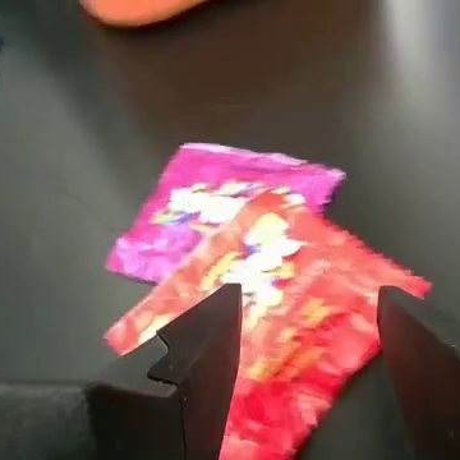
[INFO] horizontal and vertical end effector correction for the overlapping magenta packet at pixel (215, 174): Left by 38 mm, up by 16 mm
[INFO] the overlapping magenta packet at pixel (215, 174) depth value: 189 mm
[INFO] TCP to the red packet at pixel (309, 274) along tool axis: 35 mm
